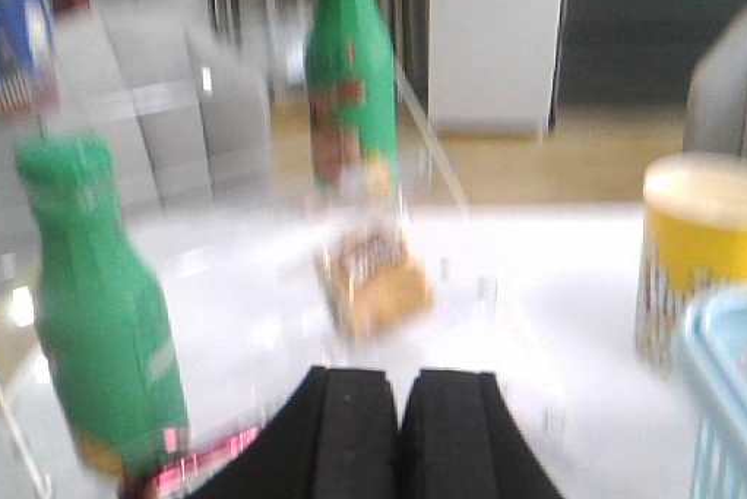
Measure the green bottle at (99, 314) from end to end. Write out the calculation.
Physical span ≈ 18.8 cm
Opposite edges: (56, 139), (139, 471)
Span in the image = sqrt((139 - 56)^2 + (471 - 139)^2) = 342 px
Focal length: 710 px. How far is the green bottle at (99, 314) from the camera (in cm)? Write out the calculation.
Distance = focal length * physical span / span in the image = 710 * 18.8 / 342 = 39.0 cm
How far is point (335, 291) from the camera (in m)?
0.51
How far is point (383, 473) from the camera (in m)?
0.09
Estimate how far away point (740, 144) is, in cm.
169.3
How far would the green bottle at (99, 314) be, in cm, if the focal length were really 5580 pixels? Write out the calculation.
Distance = focal length * physical span / span in the image = 5580 * 18.8 / 342 = 306.7 cm
